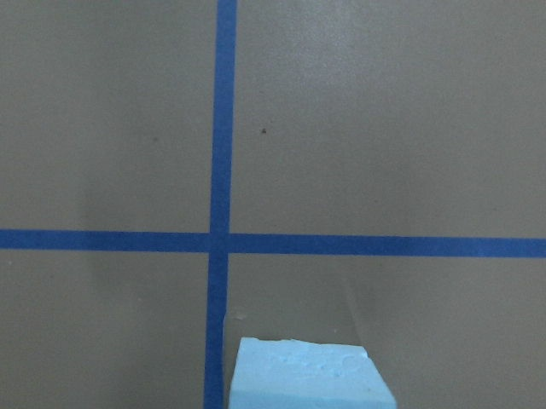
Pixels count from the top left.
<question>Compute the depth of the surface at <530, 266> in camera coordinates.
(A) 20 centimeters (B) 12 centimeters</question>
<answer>A</answer>
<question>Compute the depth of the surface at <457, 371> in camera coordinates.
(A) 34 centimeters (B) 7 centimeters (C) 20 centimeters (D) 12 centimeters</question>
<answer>C</answer>
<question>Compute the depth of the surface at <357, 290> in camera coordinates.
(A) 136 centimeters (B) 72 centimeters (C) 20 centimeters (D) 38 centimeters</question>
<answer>C</answer>
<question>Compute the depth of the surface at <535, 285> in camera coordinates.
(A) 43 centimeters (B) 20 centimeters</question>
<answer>B</answer>
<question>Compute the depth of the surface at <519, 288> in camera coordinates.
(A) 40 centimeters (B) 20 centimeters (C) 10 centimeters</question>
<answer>B</answer>
